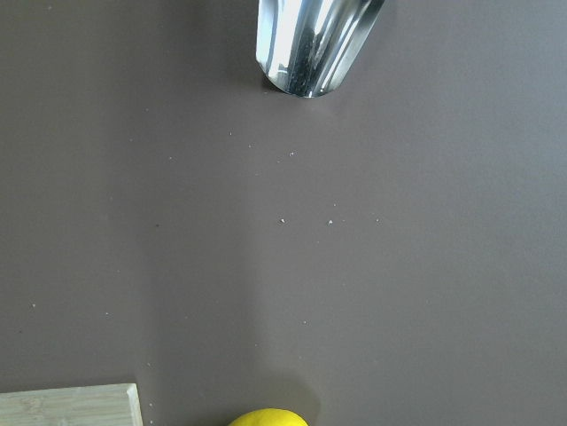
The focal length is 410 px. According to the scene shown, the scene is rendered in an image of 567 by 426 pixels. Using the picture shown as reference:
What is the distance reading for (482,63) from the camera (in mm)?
326

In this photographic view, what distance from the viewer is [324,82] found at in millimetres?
321

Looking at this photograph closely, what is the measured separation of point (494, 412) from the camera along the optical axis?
0.350 m

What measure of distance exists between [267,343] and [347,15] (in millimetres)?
273

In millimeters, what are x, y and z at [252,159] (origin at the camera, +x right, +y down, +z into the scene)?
(-26, -44, 342)

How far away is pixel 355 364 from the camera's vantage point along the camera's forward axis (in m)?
0.352

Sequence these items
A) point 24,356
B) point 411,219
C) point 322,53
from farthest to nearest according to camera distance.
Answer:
point 24,356 → point 411,219 → point 322,53

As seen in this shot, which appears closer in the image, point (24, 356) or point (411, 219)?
point (411, 219)

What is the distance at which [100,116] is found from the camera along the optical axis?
34.6 centimetres

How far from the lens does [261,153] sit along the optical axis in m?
0.341

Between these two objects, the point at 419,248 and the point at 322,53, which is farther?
the point at 419,248

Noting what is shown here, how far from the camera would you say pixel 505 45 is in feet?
1.062

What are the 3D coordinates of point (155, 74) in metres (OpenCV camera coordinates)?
(-0.107, -0.114, 0.340)

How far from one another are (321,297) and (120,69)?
255 mm

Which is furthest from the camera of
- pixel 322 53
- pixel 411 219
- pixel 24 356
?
pixel 24 356

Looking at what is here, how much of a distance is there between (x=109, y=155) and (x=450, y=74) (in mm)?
289

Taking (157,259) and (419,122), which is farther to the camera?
(157,259)

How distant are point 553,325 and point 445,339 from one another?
0.089 m

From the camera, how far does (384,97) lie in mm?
332

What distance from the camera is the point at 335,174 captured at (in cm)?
33.9

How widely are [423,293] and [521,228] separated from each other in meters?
0.095

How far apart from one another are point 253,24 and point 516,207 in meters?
0.260

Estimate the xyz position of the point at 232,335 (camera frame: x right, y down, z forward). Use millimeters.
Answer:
(-45, 108, 356)
